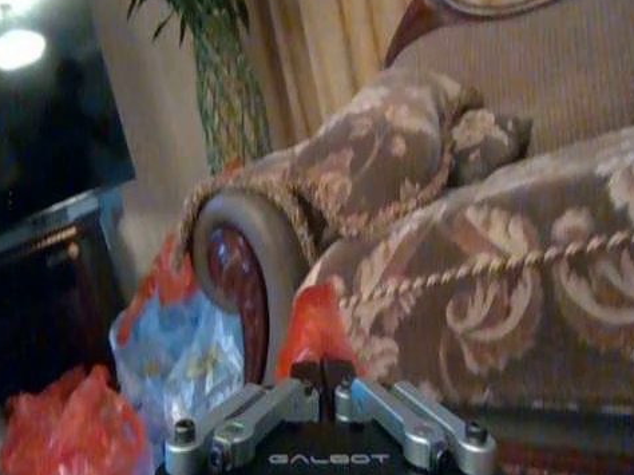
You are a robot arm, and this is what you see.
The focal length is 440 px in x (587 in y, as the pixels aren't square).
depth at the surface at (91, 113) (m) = 2.06
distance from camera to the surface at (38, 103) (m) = 1.97
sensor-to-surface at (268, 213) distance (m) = 0.95
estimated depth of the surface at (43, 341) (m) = 1.92
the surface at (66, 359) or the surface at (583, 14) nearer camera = surface at (583, 14)
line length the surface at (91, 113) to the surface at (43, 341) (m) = 0.85
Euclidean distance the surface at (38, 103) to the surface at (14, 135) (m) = 0.16
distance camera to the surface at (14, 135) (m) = 1.94
